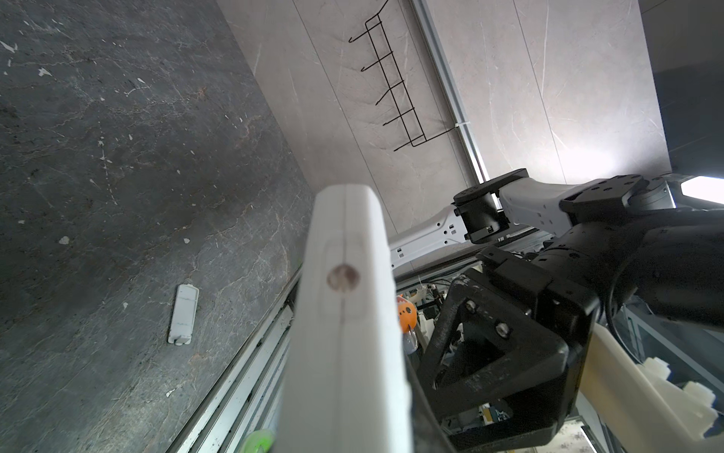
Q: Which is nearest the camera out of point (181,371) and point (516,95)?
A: Point (181,371).
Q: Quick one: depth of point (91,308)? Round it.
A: About 22 cm.
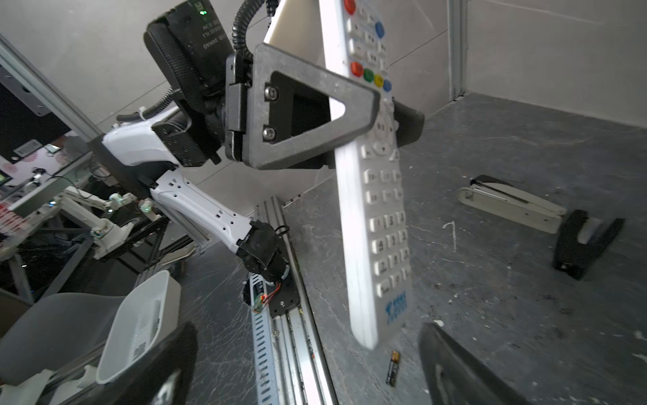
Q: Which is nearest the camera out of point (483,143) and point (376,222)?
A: Point (376,222).
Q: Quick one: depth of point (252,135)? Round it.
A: About 13 cm.
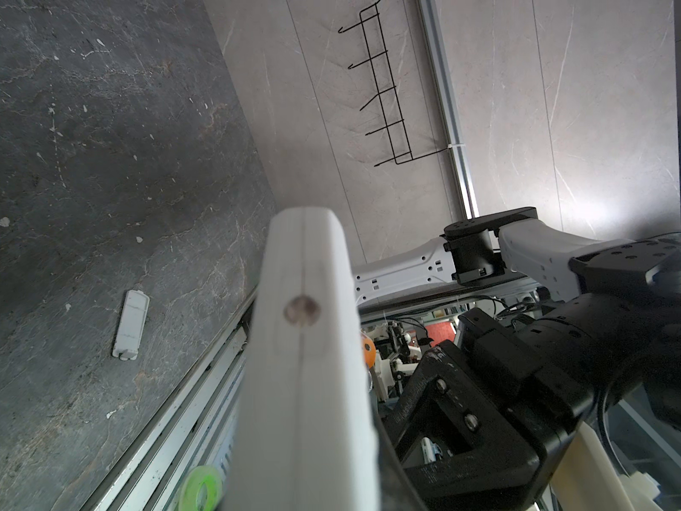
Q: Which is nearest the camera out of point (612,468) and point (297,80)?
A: Point (612,468).
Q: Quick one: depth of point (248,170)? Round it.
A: About 63 cm.
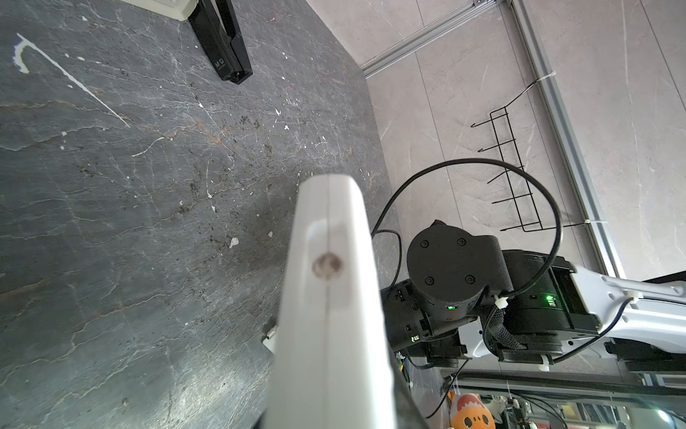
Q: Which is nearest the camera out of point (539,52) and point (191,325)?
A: Point (191,325).
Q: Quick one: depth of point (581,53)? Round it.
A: About 63 cm.
